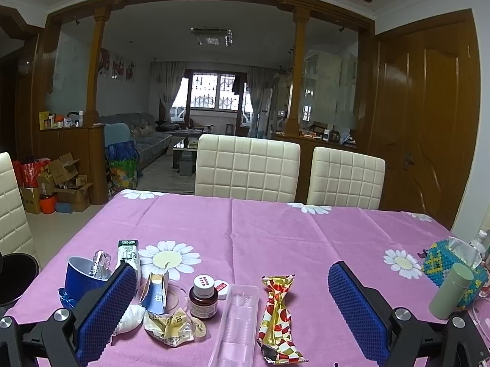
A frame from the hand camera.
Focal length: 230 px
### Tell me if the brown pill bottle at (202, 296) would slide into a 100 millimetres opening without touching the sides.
yes

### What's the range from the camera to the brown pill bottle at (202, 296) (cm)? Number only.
31.4

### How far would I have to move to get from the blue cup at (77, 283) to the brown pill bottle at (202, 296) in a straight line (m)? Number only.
0.188

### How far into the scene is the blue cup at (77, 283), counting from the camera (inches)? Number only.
10.8

